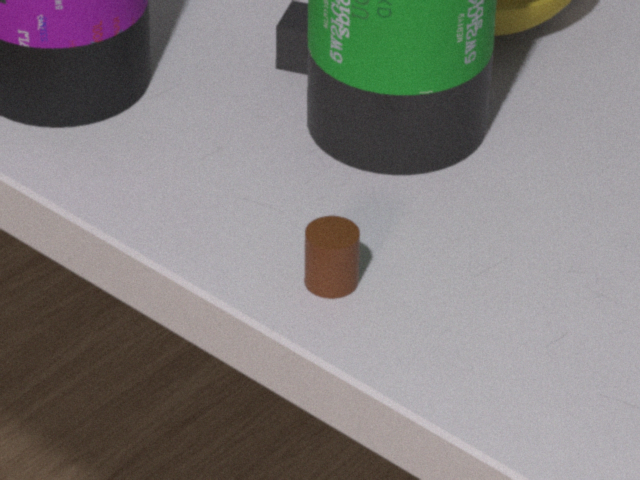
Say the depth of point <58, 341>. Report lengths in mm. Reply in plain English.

Approximately 2113 millimeters.

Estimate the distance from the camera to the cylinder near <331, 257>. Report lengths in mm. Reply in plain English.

Approximately 957 millimeters.

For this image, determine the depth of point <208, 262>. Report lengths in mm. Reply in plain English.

The depth is 986 millimeters.

